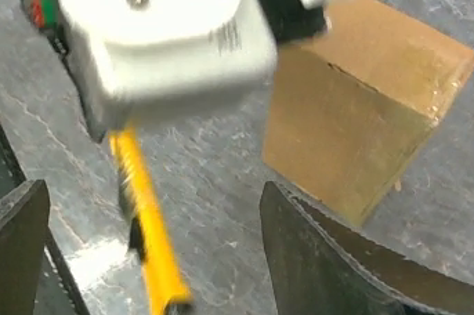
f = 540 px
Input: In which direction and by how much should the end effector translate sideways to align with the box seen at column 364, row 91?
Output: right by 11.2 cm
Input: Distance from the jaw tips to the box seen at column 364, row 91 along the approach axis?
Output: approx. 11.7 cm
